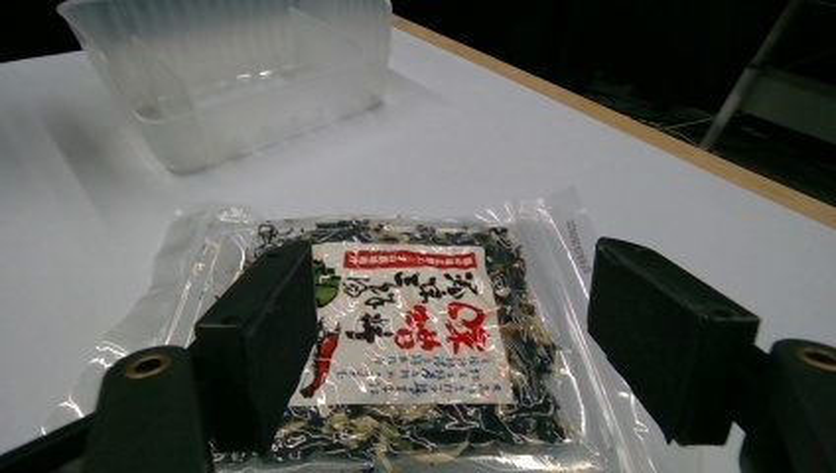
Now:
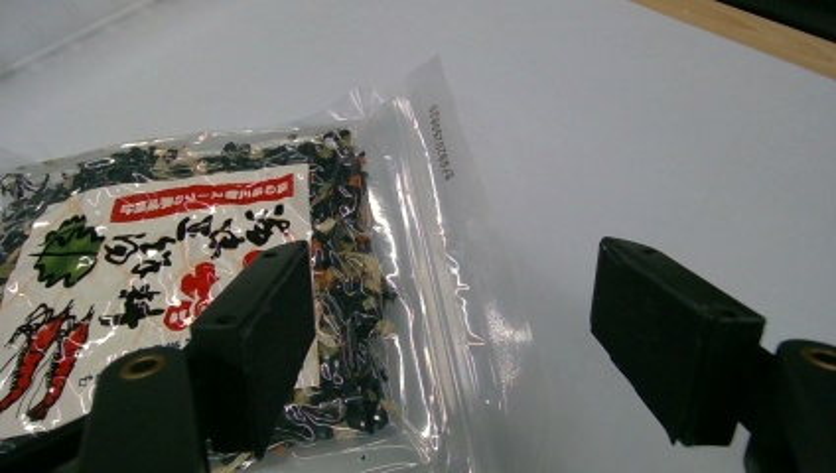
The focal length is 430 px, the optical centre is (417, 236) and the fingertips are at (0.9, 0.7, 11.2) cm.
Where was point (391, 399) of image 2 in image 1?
[568, 421]
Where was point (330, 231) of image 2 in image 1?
[507, 296]
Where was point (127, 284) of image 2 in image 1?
[363, 312]
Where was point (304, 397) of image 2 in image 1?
[502, 411]
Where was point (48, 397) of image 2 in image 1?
[315, 382]
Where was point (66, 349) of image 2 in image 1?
[322, 351]
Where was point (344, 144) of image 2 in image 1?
[503, 238]
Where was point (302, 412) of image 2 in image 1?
[503, 422]
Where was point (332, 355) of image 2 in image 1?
[522, 384]
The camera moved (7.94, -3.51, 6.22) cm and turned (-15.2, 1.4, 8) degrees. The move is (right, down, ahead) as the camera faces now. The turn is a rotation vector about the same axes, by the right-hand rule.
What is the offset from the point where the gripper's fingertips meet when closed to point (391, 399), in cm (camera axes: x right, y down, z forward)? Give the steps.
In image 1: (568, 421)
Lens distortion: small
With the camera's turn undone = (568, 421) rotated by (15.2, -1.4, -8) degrees = (562, 277)
Disparity in x = 562 - 391 = 171 px
Pixels from centre = 562 - 417 = 145 px
Depth = (focal length × move right - pixels from centre × move ahead) / disparity = (430 × 7.94 - 145 × 6.22) / 171 = (3414.2 - 901.9) / 171 = 2512.3 / 171 = 14.7 cm
Right of the camera = (x - centre x) × depth / focal length = (391 - 417) × 14.7 / 430 = -0.9 cm
Down from the camera = (y - centre y) × depth / focal length = (399 - 236) × 14.7 / 430 = 5.6 cm
Offset = (right, down, depth) - fingertips = (-0.9, 5.6, 14.7) - (0.9, 0.7, 11.2) = (-1.8, 4.9, 3.5) cm
Between the fingers? no
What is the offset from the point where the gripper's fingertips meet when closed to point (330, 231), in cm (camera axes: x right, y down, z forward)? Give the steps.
In image 1: (507, 296)
Lens distortion: small
With the camera's turn undone = (507, 296) rotated by (15.2, -1.4, -8) degrees = (496, 169)
Disparity in x = 496 - 330 = 166 px
Pixels from centre = 496 - 417 = 79 px
Depth = (focal length × move right - pixels from centre × move ahead) / disparity = (430 × 7.94 - 79 × 6.22) / 166 = (3414.2 - 491.38) / 166 = 2922.82 / 166 = 17.6 cm
Right of the camera = (x - centre x) × depth / focal length = (330 - 417) × 17.6 / 430 = -3.6 cm
Down from the camera = (y - centre y) × depth / focal length = (231 - 236) × 17.6 / 430 = -0.2 cm
Offset = (right, down, depth) - fingertips = (-3.6, -0.2, 17.6) - (0.9, 0.7, 11.2) = (-4.5, -0.9, 6.4) cm
Between the fingers? no
